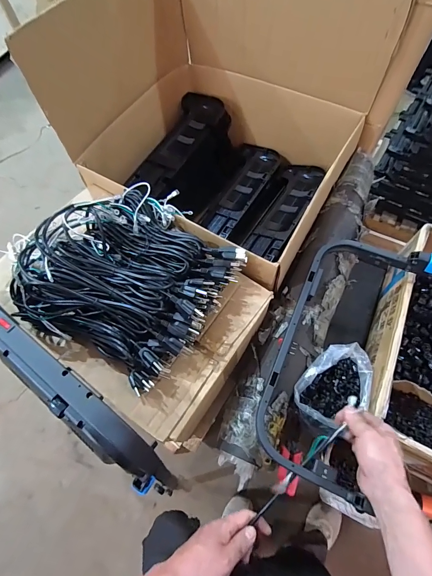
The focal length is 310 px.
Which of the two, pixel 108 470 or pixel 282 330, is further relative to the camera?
pixel 108 470

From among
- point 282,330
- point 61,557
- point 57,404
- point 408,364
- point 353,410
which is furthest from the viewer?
point 61,557

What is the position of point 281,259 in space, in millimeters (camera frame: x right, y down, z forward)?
(134, -58, 628)

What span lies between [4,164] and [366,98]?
231.2 cm

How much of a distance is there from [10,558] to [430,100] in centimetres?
249.6

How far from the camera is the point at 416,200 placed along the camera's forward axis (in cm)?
174.1

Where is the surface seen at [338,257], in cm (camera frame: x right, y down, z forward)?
(28.9, -7.3, 72.7)

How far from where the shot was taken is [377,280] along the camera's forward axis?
1003 mm

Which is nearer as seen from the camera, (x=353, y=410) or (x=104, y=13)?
(x=353, y=410)

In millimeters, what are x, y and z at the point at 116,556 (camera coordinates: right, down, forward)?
(-386, 1041, 1191)

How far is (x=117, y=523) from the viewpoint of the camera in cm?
124.8

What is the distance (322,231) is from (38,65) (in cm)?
69.5

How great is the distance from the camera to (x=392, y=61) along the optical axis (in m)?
0.700

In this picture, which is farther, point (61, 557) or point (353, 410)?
point (61, 557)

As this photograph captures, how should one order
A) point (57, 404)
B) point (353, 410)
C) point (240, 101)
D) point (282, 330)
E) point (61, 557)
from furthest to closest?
point (61, 557) > point (240, 101) > point (282, 330) > point (353, 410) > point (57, 404)

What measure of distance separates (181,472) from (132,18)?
1.487m

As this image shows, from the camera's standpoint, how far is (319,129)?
0.936 meters

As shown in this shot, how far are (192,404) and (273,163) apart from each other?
2.665ft

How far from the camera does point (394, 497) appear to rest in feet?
1.338

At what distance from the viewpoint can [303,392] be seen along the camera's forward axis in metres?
0.636

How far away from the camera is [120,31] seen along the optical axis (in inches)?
28.64

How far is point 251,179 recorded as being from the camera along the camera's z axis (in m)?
1.011

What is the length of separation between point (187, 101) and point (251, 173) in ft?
1.013
